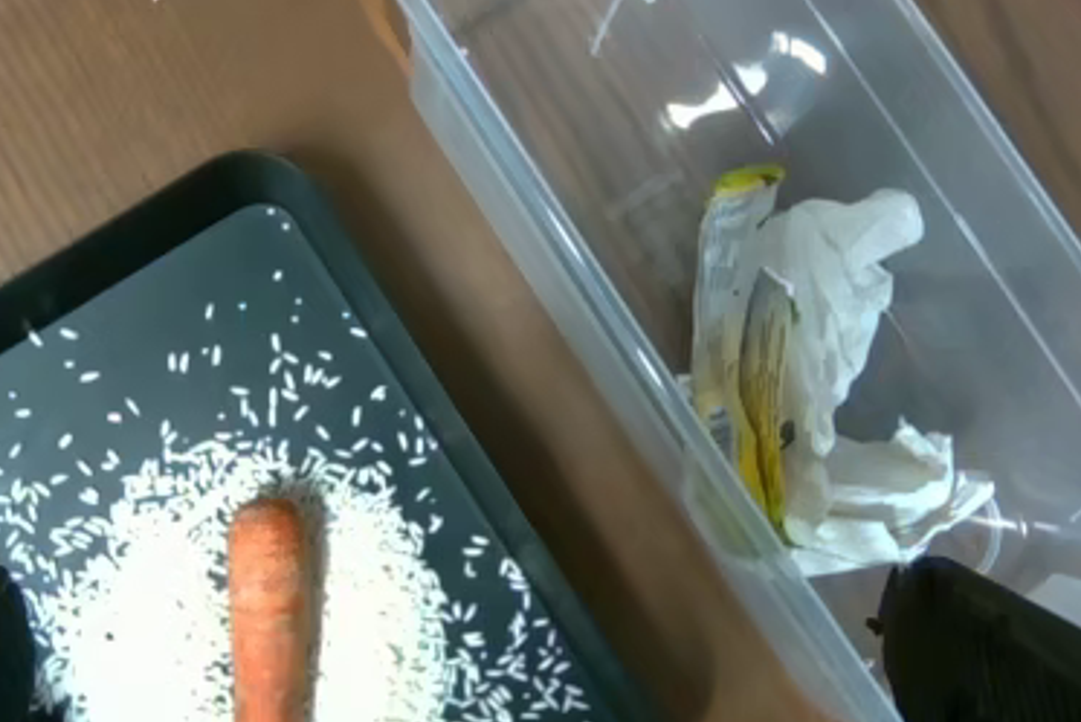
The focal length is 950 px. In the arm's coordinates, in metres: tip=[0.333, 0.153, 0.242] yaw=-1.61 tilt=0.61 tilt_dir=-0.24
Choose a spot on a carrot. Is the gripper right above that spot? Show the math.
Carrot: pixel (273, 581)
Where the gripper would land: (349, 471)
Error right in the image ≈ -0.025 m
Error up in the image ≈ -0.035 m
Image right, in the arm's axes = (cos(yaw), sin(yaw)) = (cos(-1.61), sin(-1.61)) = (-0.039, -0.999)
Image up, in the arm's axes = (-sin(yaw), cos(yaw)) = (0.999, -0.039)
Move = error right × image right + error up × image up = -0.025 × (-0.039, -0.999) + (-0.035) × (0.999, -0.039) = (-0.034, 0.026) m
New position = tip + move = (0.333, 0.153) + (-0.034, 0.026) = (0.299, 0.179) m
Distance to move = √((-0.034)² + 0.026²) = 0.043 m
Lined up (within 0.02 m)? 0.043 ≥ 0.02, so no
